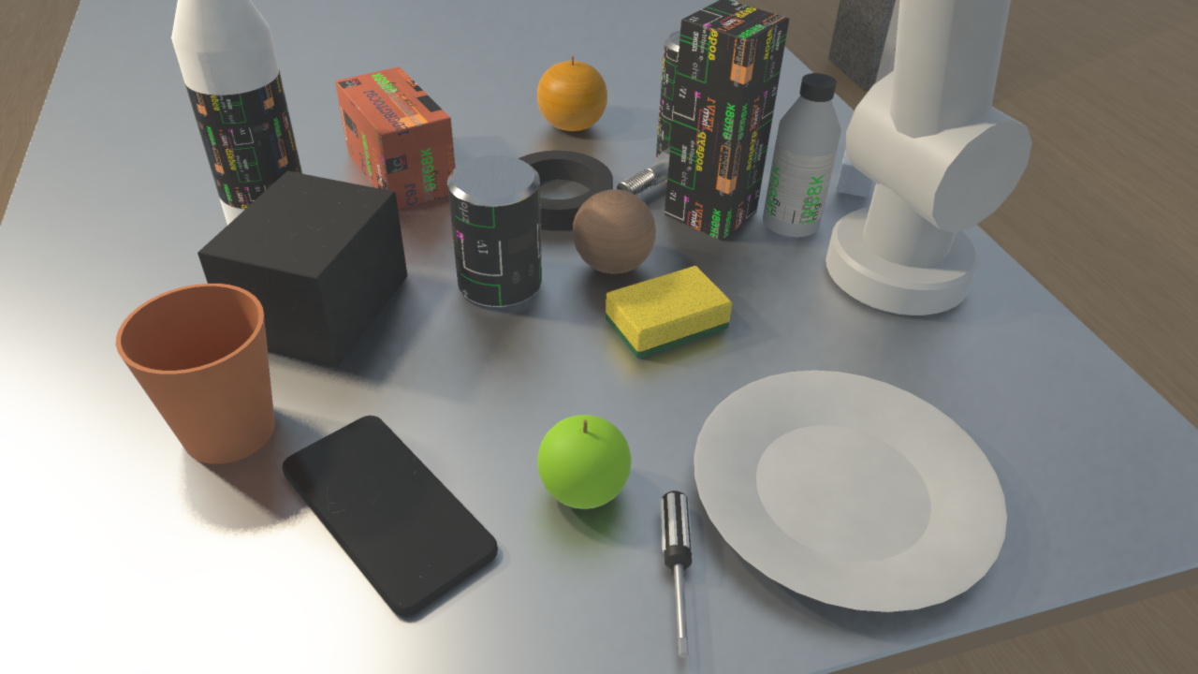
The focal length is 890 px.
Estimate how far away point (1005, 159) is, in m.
0.69
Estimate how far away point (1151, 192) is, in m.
2.24
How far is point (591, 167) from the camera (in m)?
0.89
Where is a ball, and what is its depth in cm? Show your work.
Position in the image: (614, 231)
Edges: (614, 189), (614, 273)
Size in the image = 273 − 189 = 84 px
Physical size ≈ 7.2 cm
Depth = focal length × physical size ÷ size in the image = 890 × 7.2 ÷ 84 = 76.3 cm
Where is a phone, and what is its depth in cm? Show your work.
Position in the image: (389, 514)
Edges: (341, 547), (433, 474)
Size in the image = √((433 − 341)² + (547 − 474)²) = 117 px
Physical size ≈ 7.7 cm
Depth = focal length × physical size ÷ size in the image = 890 × 7.7 ÷ 117 = 58.6 cm
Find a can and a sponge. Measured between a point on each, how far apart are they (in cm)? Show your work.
Can: at (496, 229), depth ≈ 70.4 cm
Sponge: at (667, 311), depth ≈ 71.9 cm
Difference across the image ≈ 15.1 cm
Depth difference = 71.9 − 70.4 = 1.5 cm
Total distance = √(difference across the image² + depth difference²) = √(15.1² + 1.5²) = 15.2 cm
